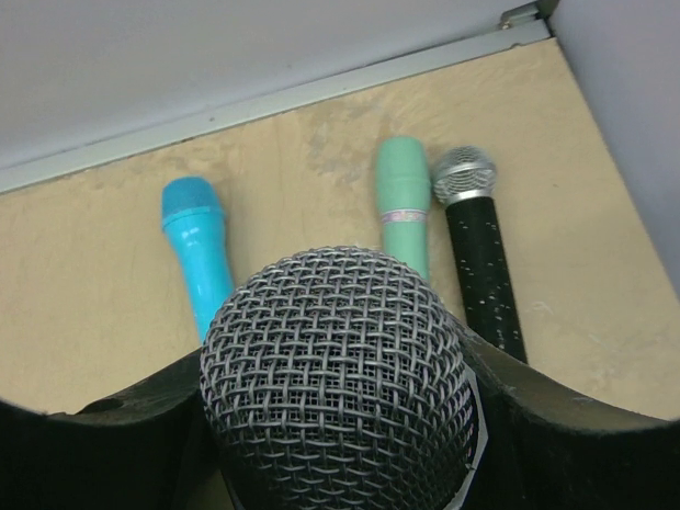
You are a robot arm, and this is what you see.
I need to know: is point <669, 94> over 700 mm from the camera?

No.

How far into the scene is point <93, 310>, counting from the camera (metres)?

0.391 m.

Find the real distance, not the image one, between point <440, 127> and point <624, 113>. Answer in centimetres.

15.6 cm.

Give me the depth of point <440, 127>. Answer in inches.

16.5 in.

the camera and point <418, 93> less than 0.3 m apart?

No.

